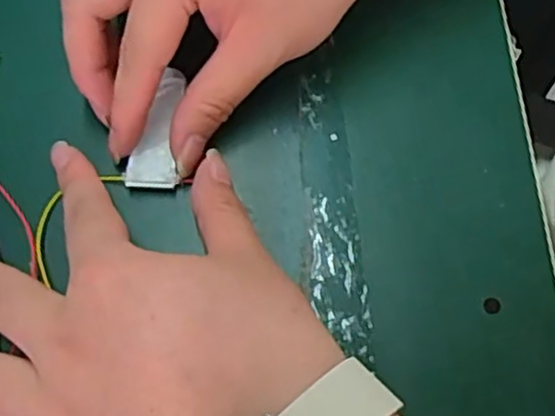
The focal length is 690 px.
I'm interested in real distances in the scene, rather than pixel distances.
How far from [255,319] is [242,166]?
101 mm

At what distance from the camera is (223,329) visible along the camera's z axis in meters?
0.202

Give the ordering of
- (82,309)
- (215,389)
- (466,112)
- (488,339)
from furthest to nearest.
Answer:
(466,112) → (488,339) → (82,309) → (215,389)

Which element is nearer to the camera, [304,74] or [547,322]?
[547,322]

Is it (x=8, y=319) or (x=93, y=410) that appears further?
(x=8, y=319)

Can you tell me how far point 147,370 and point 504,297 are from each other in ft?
0.470

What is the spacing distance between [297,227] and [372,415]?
10.6cm

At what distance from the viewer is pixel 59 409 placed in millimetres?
218

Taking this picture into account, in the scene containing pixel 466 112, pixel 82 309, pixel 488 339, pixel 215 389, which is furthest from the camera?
pixel 466 112

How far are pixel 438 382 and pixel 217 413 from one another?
3.99 inches

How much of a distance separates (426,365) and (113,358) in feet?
0.390

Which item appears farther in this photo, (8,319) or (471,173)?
(471,173)

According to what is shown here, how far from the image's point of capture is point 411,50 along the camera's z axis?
0.304 metres

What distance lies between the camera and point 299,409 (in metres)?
0.183

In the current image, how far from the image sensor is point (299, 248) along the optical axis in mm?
277

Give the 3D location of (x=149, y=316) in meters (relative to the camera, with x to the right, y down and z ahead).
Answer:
(-0.039, 0.033, 0.207)

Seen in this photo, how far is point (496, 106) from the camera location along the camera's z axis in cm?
29.2

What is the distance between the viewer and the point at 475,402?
254 mm

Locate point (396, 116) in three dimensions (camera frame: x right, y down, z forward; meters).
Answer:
(0.051, -0.039, 0.295)

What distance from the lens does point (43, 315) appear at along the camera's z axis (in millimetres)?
232

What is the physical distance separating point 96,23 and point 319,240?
0.404 ft

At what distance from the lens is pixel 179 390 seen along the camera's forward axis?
7.82 inches

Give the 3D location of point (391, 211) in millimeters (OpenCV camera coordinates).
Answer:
(47, 2, 284)
